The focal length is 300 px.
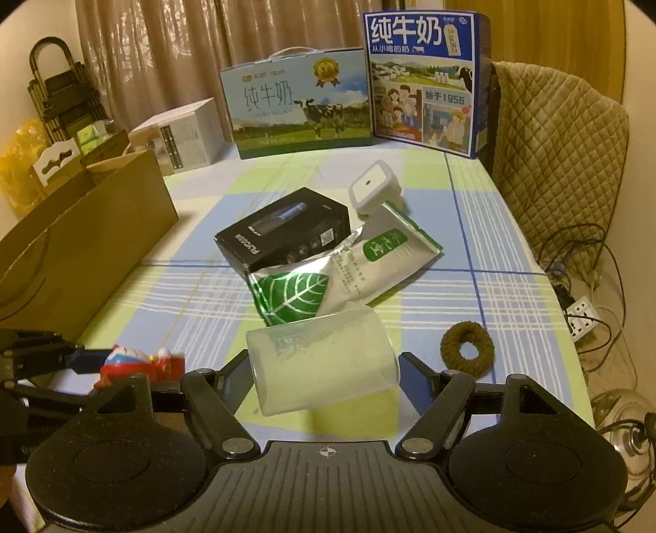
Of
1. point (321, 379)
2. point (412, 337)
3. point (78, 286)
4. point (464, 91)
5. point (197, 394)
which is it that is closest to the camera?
point (197, 394)

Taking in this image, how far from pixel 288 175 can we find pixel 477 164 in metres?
0.338

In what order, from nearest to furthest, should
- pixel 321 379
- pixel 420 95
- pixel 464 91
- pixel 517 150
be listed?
pixel 321 379 < pixel 464 91 < pixel 420 95 < pixel 517 150

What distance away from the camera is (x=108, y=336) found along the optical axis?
28.5 centimetres

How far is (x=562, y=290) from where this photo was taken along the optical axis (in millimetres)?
604

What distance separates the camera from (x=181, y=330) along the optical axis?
0.930 ft

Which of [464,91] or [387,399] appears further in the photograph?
[464,91]

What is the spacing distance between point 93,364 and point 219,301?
155mm

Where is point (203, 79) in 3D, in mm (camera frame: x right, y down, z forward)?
(-652, -1082, 1272)

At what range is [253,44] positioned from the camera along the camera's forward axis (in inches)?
44.64

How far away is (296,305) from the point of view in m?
0.252

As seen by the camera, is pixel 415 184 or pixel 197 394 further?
pixel 415 184

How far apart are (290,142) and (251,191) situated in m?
0.165

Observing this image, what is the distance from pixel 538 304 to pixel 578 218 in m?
0.570

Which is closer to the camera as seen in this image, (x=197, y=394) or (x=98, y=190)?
(x=197, y=394)

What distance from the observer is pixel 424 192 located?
415 millimetres

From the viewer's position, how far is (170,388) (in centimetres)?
8.1

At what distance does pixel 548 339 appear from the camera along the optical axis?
8.69 inches

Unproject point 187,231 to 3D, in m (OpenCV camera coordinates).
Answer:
(-0.206, -0.077, 0.420)

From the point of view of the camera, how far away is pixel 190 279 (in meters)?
0.340

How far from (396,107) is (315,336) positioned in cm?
54.6

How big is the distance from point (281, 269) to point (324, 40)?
1.382 meters

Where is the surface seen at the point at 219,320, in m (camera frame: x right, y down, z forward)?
(-0.106, 0.036, 0.288)
